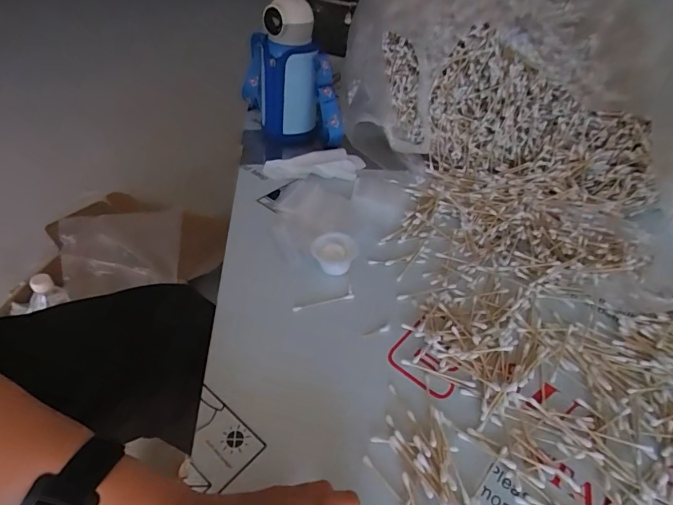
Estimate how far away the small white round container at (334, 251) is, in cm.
51.7
